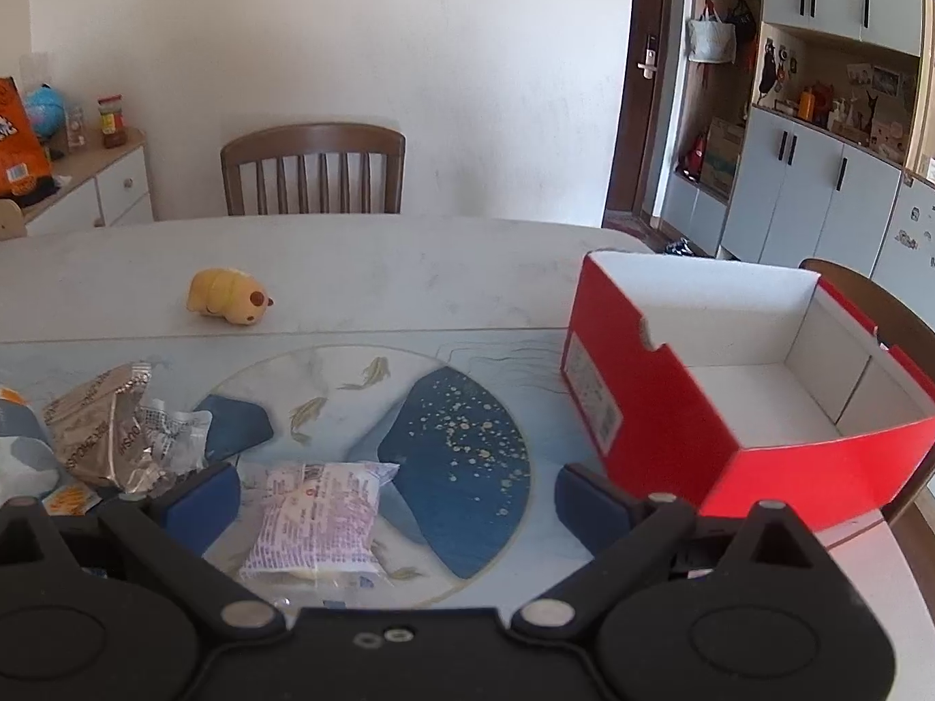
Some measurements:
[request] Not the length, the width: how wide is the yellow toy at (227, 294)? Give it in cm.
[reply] 4.5 cm.
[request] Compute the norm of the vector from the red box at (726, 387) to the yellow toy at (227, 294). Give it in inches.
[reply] 18.1 in.
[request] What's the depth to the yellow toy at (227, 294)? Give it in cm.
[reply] 43.1 cm.
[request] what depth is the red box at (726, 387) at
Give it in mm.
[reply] 394 mm.
